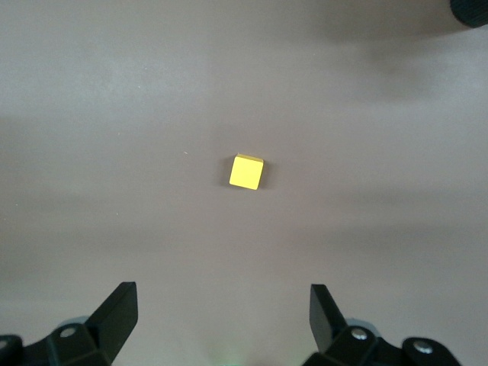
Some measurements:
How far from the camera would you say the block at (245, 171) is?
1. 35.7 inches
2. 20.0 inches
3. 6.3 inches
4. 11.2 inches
2
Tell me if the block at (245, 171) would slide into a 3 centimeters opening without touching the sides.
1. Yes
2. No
2
